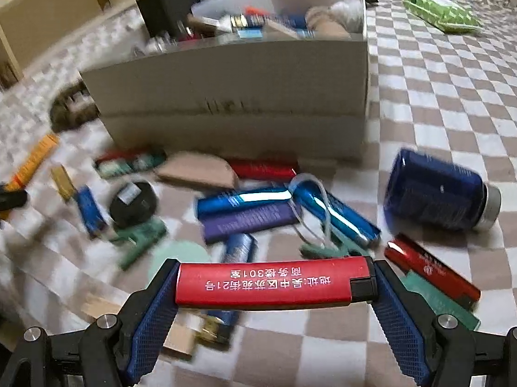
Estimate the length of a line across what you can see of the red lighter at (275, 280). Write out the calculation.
Actual size ≈ 1.8 cm
Edge pixels: (275, 261), (277, 310)
Size in the image = sqrt((277 - 275)^2 + (310 - 261)^2) = 49 px
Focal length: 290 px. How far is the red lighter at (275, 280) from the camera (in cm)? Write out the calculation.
Depth = focal length * actual size / size in the image = 290 * 1.8 / 49 = 10.7 cm
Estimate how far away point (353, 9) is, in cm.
33.1
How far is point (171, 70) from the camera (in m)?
0.227
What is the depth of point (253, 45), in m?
0.194
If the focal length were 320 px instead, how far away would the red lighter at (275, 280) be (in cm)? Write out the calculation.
Depth = focal length * actual size / size in the image = 320 * 1.8 / 49 = 11.8 cm
